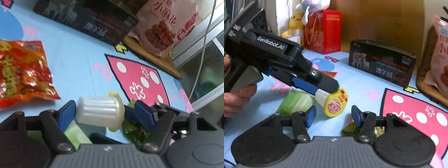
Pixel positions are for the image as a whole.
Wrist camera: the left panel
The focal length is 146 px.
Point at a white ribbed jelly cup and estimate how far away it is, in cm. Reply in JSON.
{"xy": [100, 111], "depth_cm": 13.8}
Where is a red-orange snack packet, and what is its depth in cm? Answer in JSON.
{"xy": [19, 74], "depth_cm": 12.9}
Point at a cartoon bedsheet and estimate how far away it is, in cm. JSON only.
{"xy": [72, 52], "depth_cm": 22.6}
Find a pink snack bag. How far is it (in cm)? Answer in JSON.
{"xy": [166, 17], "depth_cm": 39.0}
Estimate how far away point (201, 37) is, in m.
0.60
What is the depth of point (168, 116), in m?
0.09
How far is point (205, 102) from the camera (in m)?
0.50
